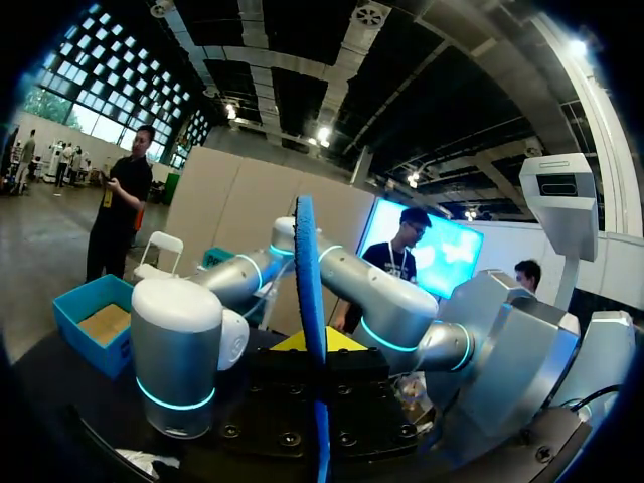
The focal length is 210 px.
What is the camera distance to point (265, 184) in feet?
7.174

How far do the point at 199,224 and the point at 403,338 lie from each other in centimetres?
244.4

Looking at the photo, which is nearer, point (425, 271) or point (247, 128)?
point (425, 271)

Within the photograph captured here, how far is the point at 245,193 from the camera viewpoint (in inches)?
86.18

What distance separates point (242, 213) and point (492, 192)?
20.511ft

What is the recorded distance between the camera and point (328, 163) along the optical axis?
647.2cm

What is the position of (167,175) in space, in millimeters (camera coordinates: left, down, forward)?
(5106, -2370, 5477)

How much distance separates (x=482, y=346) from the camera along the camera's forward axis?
33.3cm

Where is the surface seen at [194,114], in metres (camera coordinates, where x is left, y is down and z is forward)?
(4.731, -4.981, 5.823)

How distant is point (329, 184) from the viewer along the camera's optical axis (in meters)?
2.155

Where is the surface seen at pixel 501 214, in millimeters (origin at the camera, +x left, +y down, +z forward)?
(-5544, -969, 4702)

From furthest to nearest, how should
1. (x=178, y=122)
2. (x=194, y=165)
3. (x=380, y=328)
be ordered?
(x=178, y=122)
(x=194, y=165)
(x=380, y=328)

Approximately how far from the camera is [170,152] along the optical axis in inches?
223.48

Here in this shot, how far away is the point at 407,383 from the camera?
1793mm

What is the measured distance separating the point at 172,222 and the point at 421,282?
9.171ft

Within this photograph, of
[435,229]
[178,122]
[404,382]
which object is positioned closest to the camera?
[435,229]

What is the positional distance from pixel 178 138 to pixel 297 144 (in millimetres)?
4484

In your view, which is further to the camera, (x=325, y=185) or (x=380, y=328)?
(x=325, y=185)

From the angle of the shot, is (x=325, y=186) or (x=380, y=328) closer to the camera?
(x=380, y=328)

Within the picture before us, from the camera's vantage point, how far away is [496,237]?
2.457m

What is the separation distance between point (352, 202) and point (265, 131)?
18.475 ft

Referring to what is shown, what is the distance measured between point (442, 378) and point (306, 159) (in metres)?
6.855

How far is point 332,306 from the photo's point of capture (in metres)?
2.221
